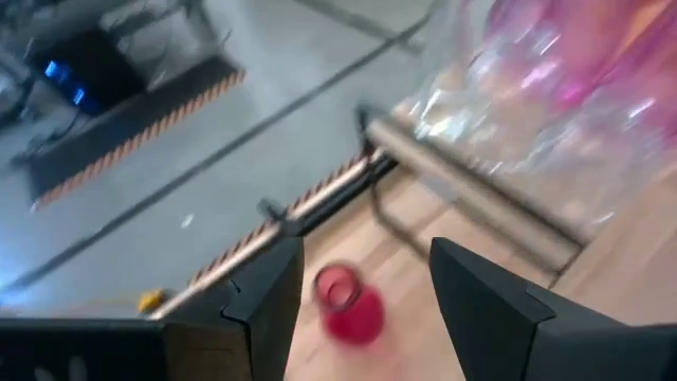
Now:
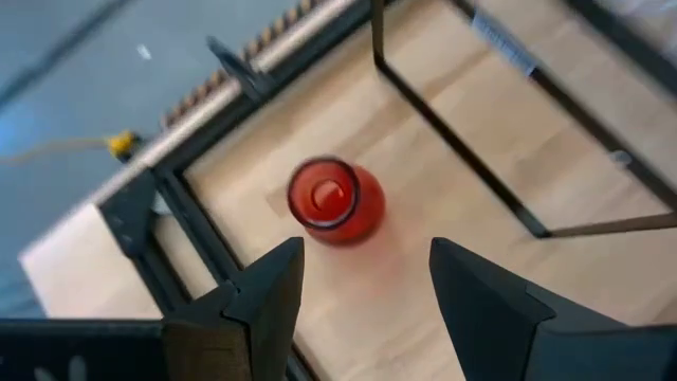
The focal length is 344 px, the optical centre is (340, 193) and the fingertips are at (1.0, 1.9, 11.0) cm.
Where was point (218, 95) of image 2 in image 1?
[257, 240]
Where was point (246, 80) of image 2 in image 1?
[285, 224]
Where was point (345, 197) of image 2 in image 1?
[351, 290]
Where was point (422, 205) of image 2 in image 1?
[414, 315]
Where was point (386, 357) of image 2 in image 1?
out of view
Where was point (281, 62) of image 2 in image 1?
[313, 210]
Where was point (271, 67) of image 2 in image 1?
[305, 213]
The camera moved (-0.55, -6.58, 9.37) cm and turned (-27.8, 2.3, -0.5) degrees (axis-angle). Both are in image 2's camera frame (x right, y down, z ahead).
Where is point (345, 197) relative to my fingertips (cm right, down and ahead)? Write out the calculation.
In image 1: (351, 290)
Lens distortion: small
Without the rotation = (351, 290) rotated by (27.8, -2.3, 0.5) degrees = (337, 120)
Disparity in y = 120 - 197 = -77 px
Pixels from centre = 120 - 193 = -73 px
Depth = (focal length * move down - pixels from centre * move ahead) / disparity = (344 * (-6.58) - (-73) * 9.37) / (-77) = (-2263.52 - (-684.01)) / (-77) = -1579.51 / (-77) = 20.5 cm
Right of the camera = (x - centre x) * depth / focal length = (345 - 340) * 20.5 / 344 = 0.3 cm
Down from the camera = (y - centre y) * depth / focal length = (197 - 193) * 20.5 / 344 = 0.2 cm
Offset = (right, down, depth) - fingertips = (0.3, 0.2, 20.5) - (1.0, 1.9, 11.0) = (-0.7, -1.7, 9.5) cm
Between the fingers? no
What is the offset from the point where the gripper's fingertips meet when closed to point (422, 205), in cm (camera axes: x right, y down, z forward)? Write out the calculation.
In image 1: (414, 315)
Lens distortion: small
Without the rotation = (414, 315) rotated by (27.8, -2.3, 0.5) degrees = (396, 143)
Disparity in y = 143 - 205 = -62 px
Pixels from centre = 143 - 193 = -50 px
Depth = (focal length * move down - pixels from centre * move ahead) / disparity = (344 * (-6.58) - (-50) * 9.37) / (-62) = (-2263.52 - (-468.5)) / (-62) = -1795.02 / (-62) = 29.0 cm
Right of the camera = (x - centre x) * depth / focal length = (422 - 340) * 29.0 / 344 = 6.9 cm
Down from the camera = (y - centre y) * depth / focal length = (205 - 193) * 29.0 / 344 = 1.0 cm
Offset = (right, down, depth) - fingertips = (6.9, 1.0, 29.0) - (1.0, 1.9, 11.0) = (5.9, -0.9, 18.0) cm
Between the fingers? no
